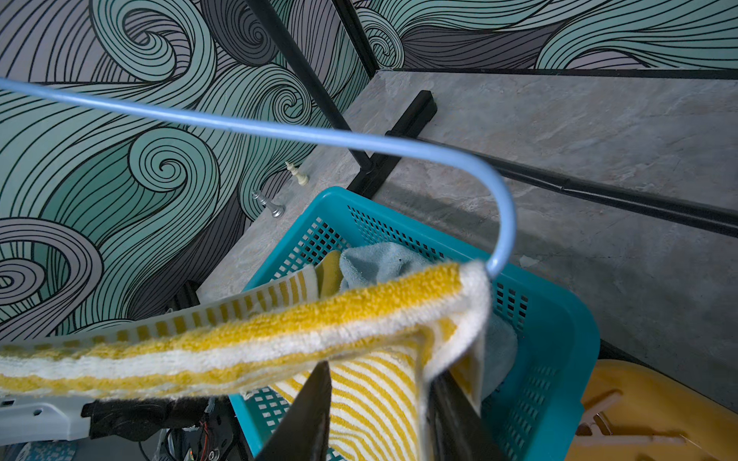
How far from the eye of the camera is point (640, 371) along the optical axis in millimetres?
202

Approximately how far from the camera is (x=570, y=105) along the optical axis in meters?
0.387

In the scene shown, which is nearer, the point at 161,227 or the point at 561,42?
the point at 561,42

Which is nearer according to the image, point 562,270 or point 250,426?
point 250,426

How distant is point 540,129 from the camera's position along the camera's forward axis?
39.2 cm

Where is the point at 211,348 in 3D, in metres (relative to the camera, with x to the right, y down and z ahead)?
(-0.060, 0.042, 0.101)

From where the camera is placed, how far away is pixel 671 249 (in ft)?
0.836

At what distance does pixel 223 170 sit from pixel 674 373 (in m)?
0.761

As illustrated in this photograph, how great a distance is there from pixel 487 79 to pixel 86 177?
75.8cm

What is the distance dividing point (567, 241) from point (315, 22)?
2.291 feet

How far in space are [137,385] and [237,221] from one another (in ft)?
2.034

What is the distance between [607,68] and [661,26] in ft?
0.230

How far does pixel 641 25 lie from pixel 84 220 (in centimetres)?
94.7

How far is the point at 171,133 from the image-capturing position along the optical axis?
529 mm

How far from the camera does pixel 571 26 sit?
0.401m

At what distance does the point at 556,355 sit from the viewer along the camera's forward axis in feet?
0.665

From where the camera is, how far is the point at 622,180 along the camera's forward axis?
1.000 feet

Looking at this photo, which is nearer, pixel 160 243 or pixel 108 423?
pixel 108 423

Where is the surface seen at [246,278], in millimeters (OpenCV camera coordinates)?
(-255, 94, 553)

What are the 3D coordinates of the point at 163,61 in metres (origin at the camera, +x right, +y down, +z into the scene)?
(-0.379, -0.292, 0.488)

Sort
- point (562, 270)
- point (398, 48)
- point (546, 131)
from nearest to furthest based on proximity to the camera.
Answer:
1. point (562, 270)
2. point (546, 131)
3. point (398, 48)

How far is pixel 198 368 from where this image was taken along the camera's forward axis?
0.335ft

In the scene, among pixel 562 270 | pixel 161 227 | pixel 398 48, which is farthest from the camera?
pixel 398 48
